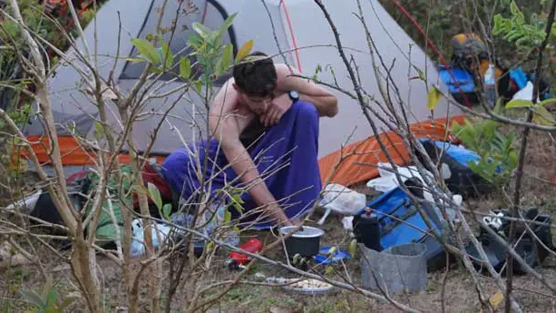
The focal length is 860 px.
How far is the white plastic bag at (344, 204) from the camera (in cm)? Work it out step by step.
Endpoints: (317, 204), (366, 204)
True size ≈ 20.9 cm
Size in the image = 366 - 317 = 49 px
Distance = focal length · true size / size in the image = 860 · 20.9 / 49 = 366.8 cm
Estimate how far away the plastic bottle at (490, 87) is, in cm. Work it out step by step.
Endpoints: (488, 61), (489, 107)
True size ≈ 26.8 cm
Size in the image = √((489 - 488)² + (107 - 61)²) = 46 px
Distance = focal length · true size / size in the image = 860 · 26.8 / 46 = 501.0 cm
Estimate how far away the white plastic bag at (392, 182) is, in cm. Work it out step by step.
Endpoints: (366, 185), (431, 194)
True size ≈ 30.2 cm
Size in the image = √((431 - 366)² + (194 - 185)²) = 66 px
Distance = focal length · true size / size in the image = 860 · 30.2 / 66 = 393.5 cm
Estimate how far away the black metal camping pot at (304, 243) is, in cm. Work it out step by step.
Endpoints: (280, 232), (324, 232)
True size ≈ 15.6 cm
Size in the image = 324 - 280 = 44 px
Distance = focal length · true size / size in the image = 860 · 15.6 / 44 = 304.9 cm
